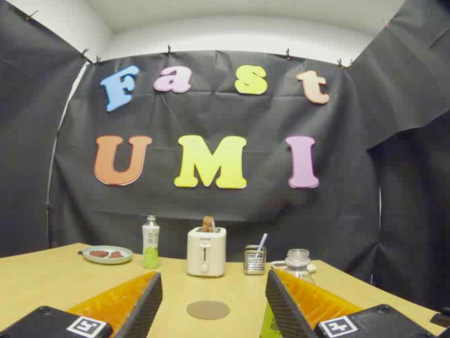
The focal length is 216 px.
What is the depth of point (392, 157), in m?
0.737
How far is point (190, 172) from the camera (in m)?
1.026
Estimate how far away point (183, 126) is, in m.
1.068
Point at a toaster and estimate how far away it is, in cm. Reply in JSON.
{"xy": [207, 251], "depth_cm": 64.6}
